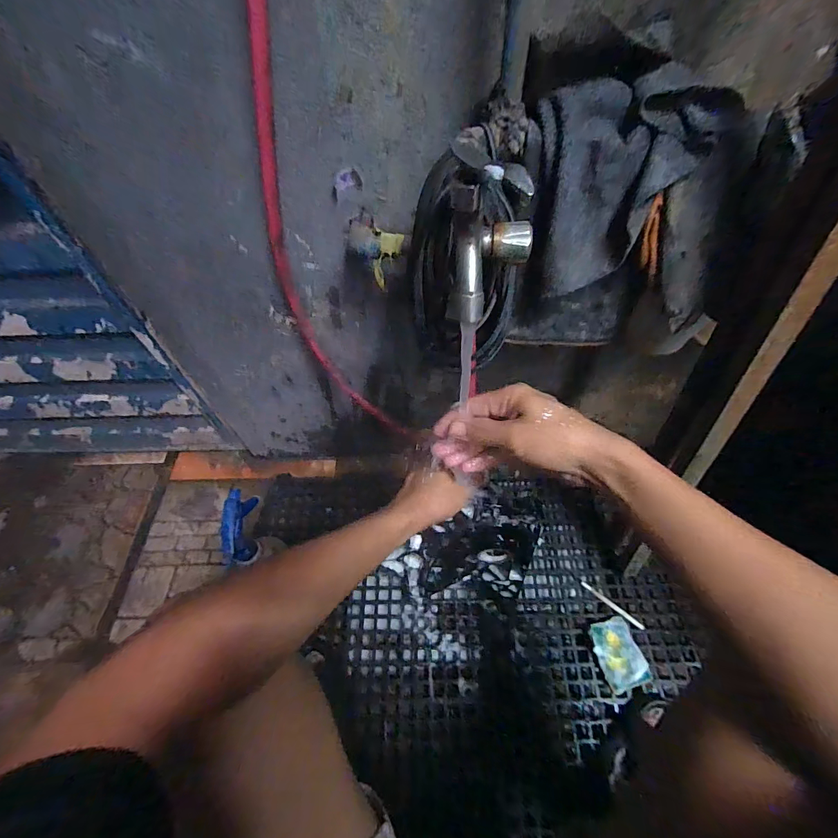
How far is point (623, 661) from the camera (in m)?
0.654
